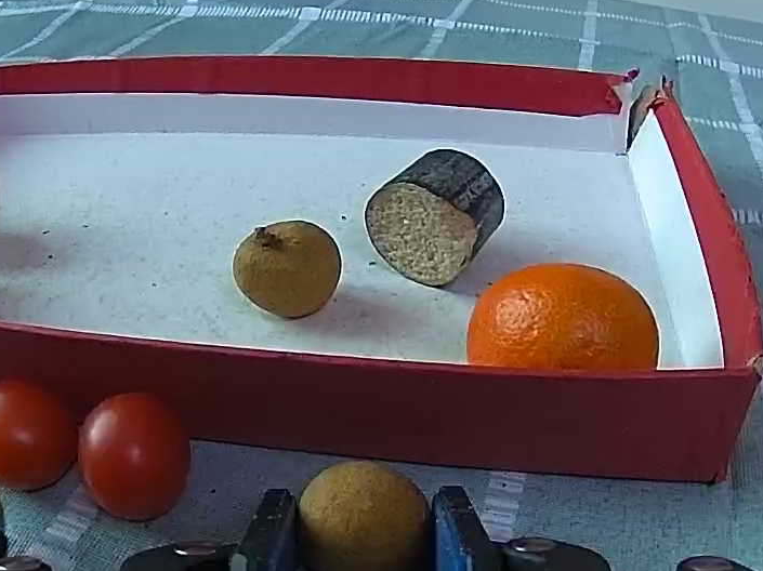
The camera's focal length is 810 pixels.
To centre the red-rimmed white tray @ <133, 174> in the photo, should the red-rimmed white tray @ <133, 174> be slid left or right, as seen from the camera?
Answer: right
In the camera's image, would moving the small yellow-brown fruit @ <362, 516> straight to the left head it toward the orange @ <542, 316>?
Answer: no
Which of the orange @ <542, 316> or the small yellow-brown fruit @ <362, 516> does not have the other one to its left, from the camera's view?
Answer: the small yellow-brown fruit
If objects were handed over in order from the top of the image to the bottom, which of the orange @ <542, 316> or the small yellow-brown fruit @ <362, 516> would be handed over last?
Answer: the small yellow-brown fruit
